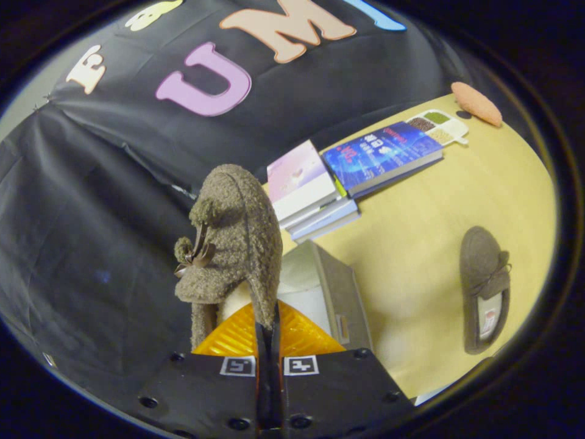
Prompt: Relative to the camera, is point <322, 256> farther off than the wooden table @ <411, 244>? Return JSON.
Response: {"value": false}

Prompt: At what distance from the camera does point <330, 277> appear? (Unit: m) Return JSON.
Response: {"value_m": 0.22}

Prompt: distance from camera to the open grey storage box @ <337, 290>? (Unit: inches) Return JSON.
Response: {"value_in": 8}

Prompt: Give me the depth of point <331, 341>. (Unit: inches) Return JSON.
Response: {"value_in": 3}

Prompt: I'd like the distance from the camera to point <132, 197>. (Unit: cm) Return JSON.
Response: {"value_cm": 61}

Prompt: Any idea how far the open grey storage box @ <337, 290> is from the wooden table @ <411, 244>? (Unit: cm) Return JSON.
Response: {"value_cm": 19}

